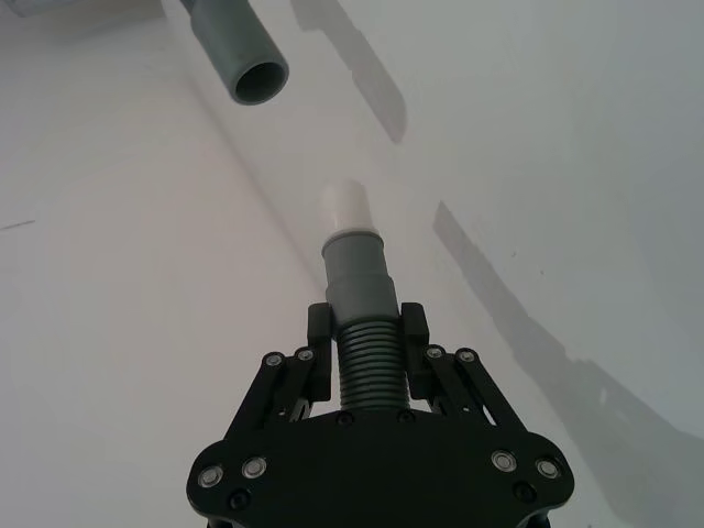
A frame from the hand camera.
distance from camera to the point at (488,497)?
Around 8.2 cm.
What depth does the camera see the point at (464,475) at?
Around 8.6 cm.
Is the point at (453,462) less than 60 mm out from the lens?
No.
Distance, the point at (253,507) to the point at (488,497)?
Around 4.5 cm.
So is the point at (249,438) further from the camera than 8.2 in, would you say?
No.
